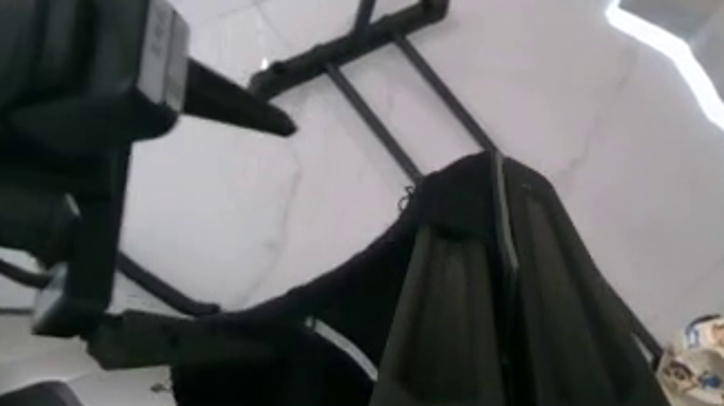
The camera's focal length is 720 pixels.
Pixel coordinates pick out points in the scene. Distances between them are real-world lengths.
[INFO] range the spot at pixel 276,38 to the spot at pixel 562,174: 53.4 centimetres
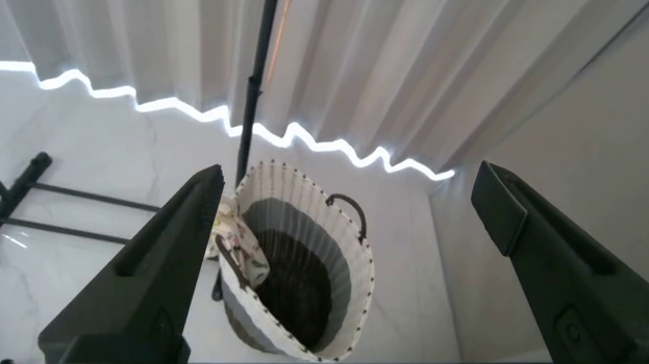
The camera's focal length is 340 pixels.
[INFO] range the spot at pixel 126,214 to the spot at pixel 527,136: 148.9 centimetres
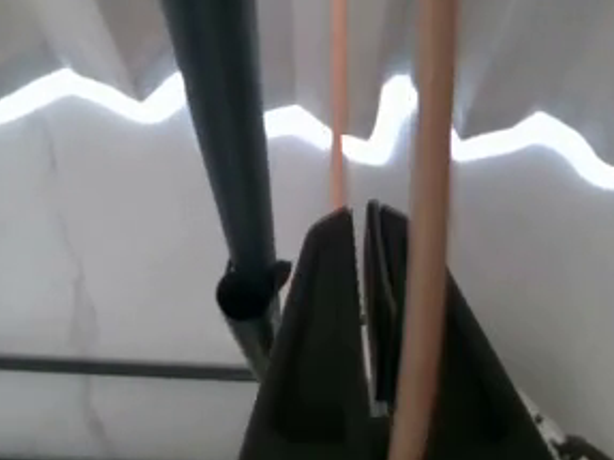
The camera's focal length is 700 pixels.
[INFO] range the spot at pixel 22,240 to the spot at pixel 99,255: 12.5 centimetres
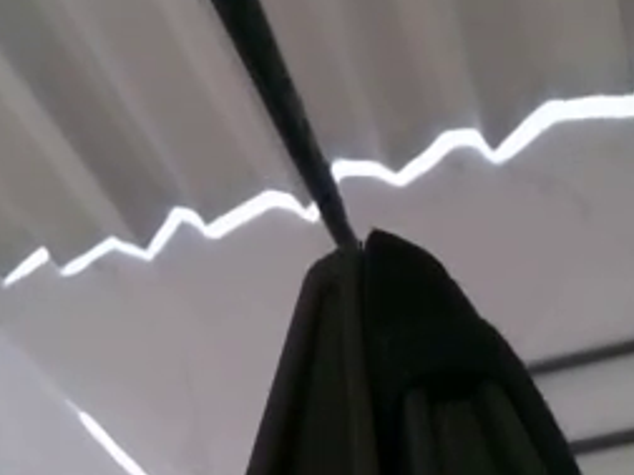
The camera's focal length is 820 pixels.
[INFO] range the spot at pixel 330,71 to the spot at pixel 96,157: 44.6 centimetres
